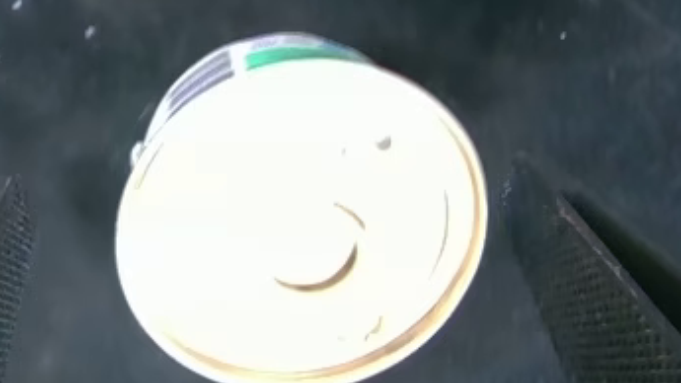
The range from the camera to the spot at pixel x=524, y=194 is 11.8cm.
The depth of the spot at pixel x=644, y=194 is 17.1cm.
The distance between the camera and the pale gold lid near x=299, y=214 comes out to 11.3cm.
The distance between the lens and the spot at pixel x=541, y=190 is 11.3cm.
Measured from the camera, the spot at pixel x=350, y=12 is 13.4cm away.
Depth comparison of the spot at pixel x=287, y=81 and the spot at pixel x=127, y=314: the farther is the spot at pixel x=127, y=314.
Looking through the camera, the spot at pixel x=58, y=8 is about 11.8cm away.
